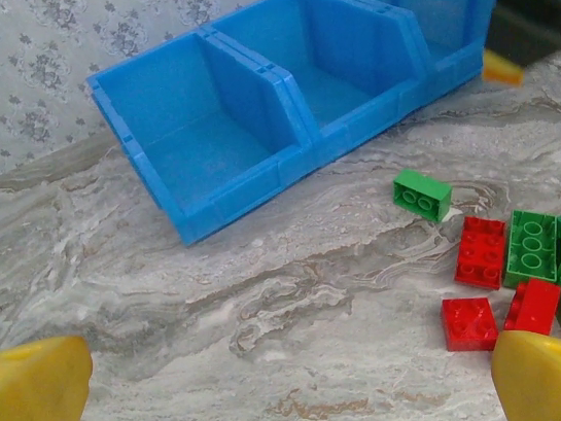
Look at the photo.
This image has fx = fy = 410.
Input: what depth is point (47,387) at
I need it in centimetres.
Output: roughly 8.0 cm
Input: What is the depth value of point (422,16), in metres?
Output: roughly 0.571 m
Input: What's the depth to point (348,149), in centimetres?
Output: roughly 42.9 cm
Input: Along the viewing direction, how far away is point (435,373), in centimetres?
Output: roughly 28.0 cm
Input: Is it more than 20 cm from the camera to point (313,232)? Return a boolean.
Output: true
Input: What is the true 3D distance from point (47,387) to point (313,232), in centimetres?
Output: roughly 31.9 cm
